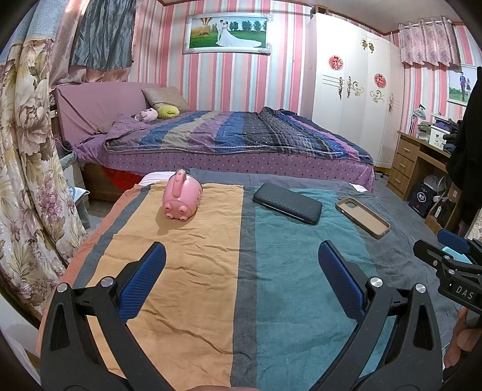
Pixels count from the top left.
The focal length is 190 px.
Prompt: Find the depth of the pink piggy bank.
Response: around 33.5 centimeters

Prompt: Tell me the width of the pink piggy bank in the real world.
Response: around 7.2 centimeters

